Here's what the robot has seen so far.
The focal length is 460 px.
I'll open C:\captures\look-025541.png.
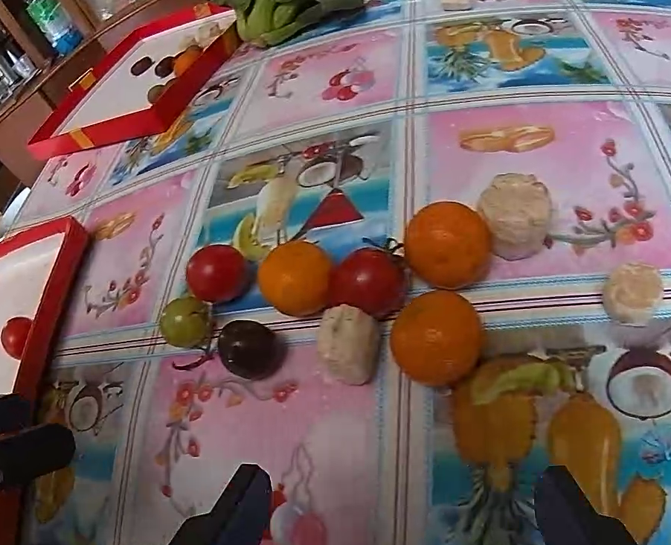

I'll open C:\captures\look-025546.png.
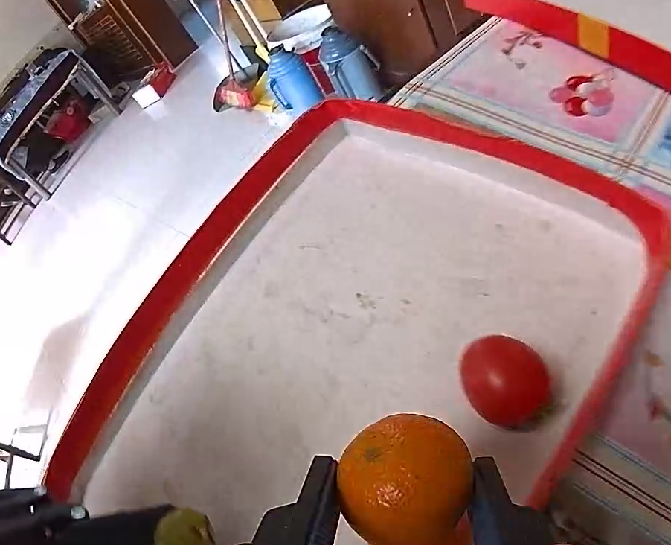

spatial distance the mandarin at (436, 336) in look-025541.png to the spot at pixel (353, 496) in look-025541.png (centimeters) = 6.9
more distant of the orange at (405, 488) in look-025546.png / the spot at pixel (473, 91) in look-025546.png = spot at pixel (473, 91) in look-025546.png
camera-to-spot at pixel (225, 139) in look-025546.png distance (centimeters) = 201.5
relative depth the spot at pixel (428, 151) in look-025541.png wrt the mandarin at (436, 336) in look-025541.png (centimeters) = 9.6
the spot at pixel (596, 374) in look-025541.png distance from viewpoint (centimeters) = 15.1
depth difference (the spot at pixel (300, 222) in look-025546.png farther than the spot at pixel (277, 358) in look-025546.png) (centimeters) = 4.2
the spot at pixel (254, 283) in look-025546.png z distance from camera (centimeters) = 24.3
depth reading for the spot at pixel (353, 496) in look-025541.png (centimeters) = 15.8
